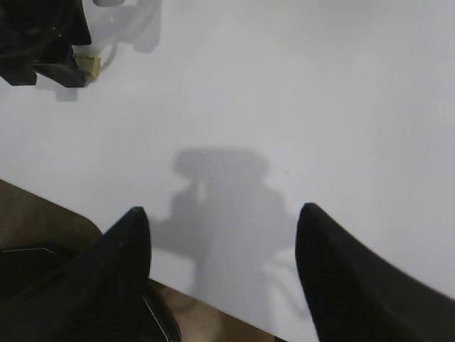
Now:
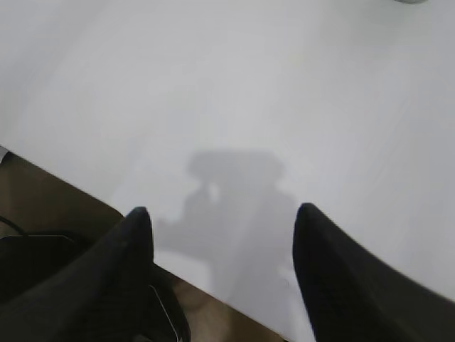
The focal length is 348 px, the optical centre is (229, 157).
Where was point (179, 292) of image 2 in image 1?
[166, 295]
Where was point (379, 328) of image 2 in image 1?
on the gripper
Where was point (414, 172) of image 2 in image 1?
[381, 161]
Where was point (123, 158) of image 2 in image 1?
[95, 167]
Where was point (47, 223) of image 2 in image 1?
[27, 235]
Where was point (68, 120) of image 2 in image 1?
[36, 132]
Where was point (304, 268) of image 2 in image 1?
on the gripper
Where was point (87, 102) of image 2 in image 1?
[54, 113]
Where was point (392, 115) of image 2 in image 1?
[358, 107]
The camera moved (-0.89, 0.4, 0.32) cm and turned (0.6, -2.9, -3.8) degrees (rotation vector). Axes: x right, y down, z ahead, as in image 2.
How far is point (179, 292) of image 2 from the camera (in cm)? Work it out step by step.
Same point in image 1: (166, 295)
Lens distortion: small
With the camera's turn undone = (166, 295) rotated by (-0.6, 2.9, 3.8) degrees = (175, 294)
Parallax in x = 175 - 179 = -4 px, too small to triangulate
Estimated depth ≈ 92.3 cm
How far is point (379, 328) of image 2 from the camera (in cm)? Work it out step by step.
Same point in image 1: it moves with the camera, so can't triangulate
Estimated depth ≈ 6.1 cm
